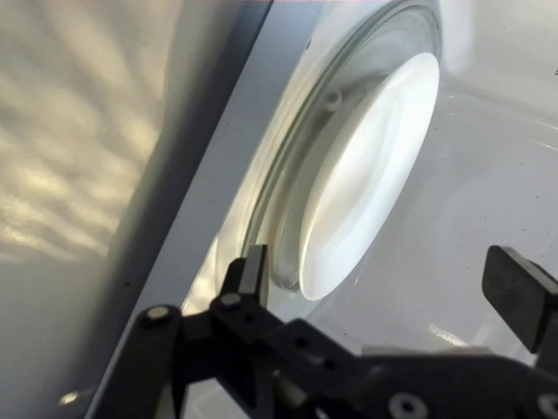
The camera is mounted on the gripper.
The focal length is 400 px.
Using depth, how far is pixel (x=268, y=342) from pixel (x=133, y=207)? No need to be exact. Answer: Estimated: 13 cm.
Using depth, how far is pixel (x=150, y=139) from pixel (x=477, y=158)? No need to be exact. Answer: Estimated: 33 cm.
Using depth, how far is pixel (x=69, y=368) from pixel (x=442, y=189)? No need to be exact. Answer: Estimated: 36 cm.
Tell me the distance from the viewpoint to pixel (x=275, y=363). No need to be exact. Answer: Pixel (x=275, y=363) sits about 9 cm away.
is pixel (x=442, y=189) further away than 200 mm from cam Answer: Yes
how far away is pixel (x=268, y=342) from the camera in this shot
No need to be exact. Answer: About 9 cm from the camera.
